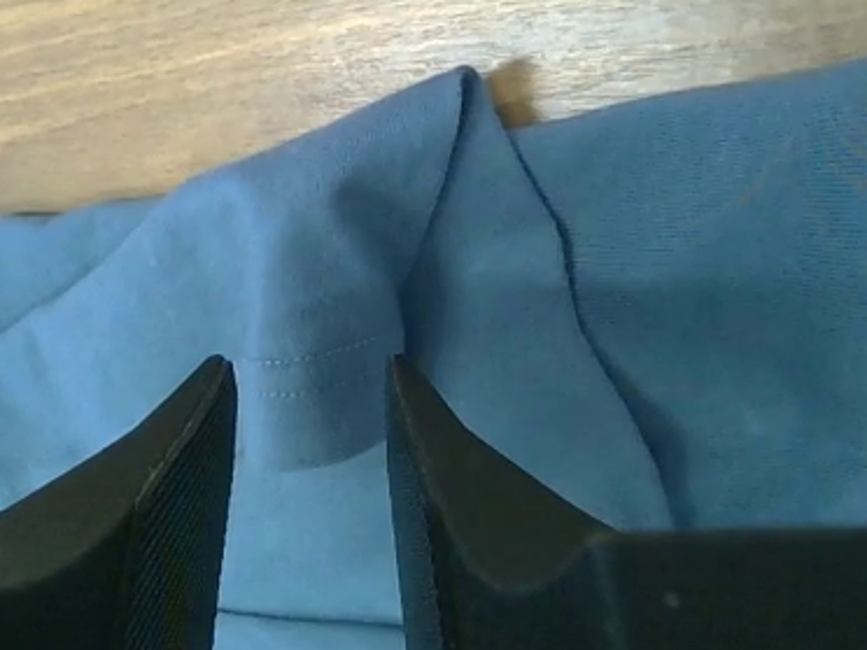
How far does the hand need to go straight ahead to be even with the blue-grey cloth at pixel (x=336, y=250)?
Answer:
Approximately 0.025 metres
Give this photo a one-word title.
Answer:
Fabric
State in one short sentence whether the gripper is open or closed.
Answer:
The gripper is open.
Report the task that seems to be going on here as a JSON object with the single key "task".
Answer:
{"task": "handling or folding a blue garment on a wooden surface"}
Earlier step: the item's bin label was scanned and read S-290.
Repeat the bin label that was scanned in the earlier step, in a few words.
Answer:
Bin label S-290
